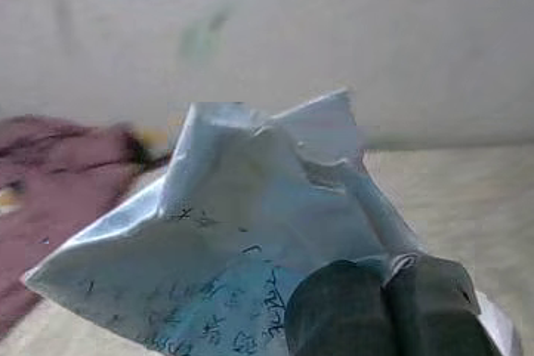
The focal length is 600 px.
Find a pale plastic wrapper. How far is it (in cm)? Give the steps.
Location: (190, 271)
Endpoints: (144, 345), (357, 128)
Size in the image = √((357 − 144)² + (345 − 128)²) = 304 px
Physical size ≈ 5.9 cm
Depth = focal length × physical size ÷ size in the image = 600 × 5.9 ÷ 304 = 11.6 cm
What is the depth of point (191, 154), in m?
0.096
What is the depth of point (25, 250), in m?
0.988
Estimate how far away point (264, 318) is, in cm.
11.2
